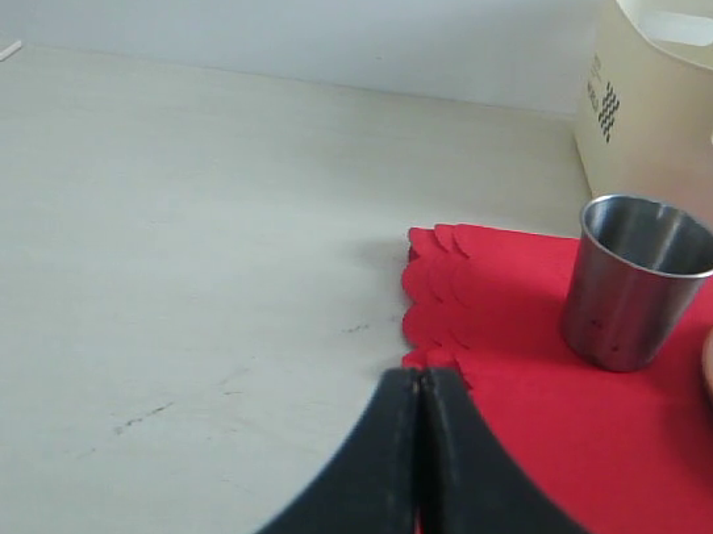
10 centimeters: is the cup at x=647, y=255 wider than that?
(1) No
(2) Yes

1

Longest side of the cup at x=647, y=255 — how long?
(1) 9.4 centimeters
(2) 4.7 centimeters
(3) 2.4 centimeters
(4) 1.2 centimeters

1

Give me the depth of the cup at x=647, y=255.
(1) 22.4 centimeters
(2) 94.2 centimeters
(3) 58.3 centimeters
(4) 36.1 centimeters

4

